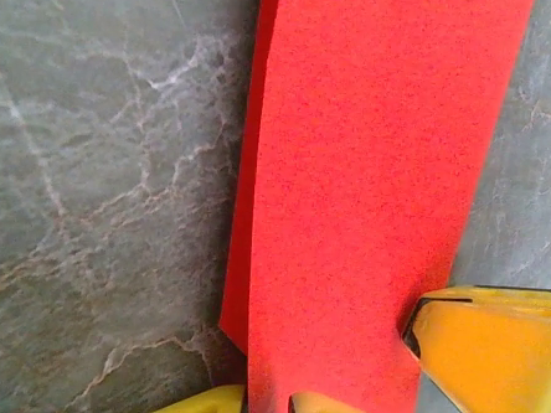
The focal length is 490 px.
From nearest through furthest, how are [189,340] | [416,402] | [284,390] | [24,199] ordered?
1. [24,199]
2. [189,340]
3. [284,390]
4. [416,402]

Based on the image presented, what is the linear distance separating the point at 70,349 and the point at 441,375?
93mm

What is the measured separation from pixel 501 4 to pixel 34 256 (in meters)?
0.120

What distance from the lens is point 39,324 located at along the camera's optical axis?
6.3cm

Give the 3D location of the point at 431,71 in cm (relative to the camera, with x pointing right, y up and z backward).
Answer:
(3.4, 3.0, -11.0)

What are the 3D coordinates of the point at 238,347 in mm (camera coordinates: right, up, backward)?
(-7, -26, -87)

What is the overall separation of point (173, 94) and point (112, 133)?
1.1 centimetres

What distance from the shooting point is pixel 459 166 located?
13.3 cm

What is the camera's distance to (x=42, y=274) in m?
0.062

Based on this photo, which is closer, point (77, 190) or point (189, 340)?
point (77, 190)

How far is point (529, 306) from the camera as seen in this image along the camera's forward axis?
5.13 inches

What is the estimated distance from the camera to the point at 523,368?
11.2 cm

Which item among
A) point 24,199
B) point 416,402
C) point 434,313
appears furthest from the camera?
point 416,402

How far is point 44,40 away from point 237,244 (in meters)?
0.042

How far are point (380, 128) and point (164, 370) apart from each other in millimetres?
64

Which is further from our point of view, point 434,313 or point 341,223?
point 434,313

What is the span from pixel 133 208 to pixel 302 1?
0.041 metres

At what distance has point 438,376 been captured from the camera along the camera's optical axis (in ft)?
0.404

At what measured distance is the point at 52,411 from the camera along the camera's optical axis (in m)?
0.067

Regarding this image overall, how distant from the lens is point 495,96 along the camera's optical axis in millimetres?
136

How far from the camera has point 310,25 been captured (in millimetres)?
81

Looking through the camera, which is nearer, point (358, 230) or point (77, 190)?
point (77, 190)

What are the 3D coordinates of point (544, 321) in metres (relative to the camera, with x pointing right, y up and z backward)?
(0.062, -0.027, -0.112)
